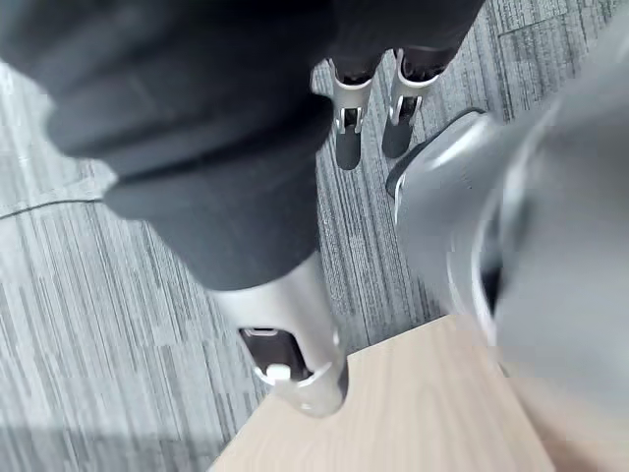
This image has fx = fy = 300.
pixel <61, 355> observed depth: 85.6 centimetres.
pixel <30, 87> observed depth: 77.5 centimetres.
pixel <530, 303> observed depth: 10.5 centimetres.
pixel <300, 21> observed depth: 4.8 centimetres.
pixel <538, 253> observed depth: 9.7 centimetres.
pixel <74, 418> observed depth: 87.3 centimetres.
